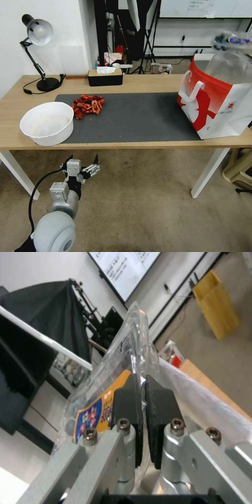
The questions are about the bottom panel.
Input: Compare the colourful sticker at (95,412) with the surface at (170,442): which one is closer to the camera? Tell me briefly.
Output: The surface at (170,442), by the look of it.
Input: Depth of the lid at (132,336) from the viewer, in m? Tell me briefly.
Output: About 0.171 metres.
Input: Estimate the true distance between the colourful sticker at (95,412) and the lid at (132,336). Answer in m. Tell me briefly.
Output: I'd say 0.070 metres.
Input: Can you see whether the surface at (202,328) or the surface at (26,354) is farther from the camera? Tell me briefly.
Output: The farther one is the surface at (202,328).
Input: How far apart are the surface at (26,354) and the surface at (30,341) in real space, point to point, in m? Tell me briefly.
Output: Straight line: 0.111 metres.
